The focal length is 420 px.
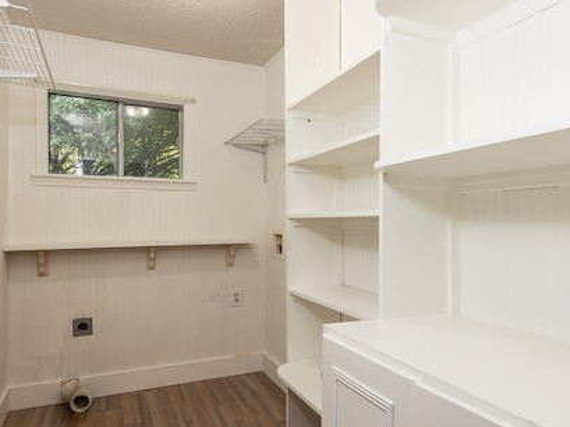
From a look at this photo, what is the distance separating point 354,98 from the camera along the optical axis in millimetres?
2008

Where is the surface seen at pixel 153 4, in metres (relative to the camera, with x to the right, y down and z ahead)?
(-0.74, -1.19, 2.44)

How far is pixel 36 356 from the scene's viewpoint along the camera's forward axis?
2.75 metres

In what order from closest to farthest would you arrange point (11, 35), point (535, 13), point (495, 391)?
point (495, 391)
point (535, 13)
point (11, 35)

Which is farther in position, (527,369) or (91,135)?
(91,135)

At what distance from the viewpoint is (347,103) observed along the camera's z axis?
6.89 ft

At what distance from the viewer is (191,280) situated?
123 inches

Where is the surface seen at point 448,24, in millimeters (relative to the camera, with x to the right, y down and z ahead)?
(530, -613, 1344)

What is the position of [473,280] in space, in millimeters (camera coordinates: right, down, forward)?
(624, 223, 1343)

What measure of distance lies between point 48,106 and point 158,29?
903 millimetres

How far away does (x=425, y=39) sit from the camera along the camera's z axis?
53.0 inches

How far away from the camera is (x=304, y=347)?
2228 mm

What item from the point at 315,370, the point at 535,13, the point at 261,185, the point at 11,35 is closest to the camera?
the point at 535,13

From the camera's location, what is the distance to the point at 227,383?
304cm

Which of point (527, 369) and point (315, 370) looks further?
point (315, 370)

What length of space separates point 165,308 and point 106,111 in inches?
58.0

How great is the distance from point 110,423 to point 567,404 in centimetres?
249

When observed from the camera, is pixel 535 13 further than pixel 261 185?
No

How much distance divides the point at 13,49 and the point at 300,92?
65.2 inches

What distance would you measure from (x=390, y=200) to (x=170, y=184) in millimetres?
2139

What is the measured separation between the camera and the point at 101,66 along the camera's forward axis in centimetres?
294

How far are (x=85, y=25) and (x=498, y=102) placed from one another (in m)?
2.54

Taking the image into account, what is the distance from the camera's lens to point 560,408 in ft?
2.24
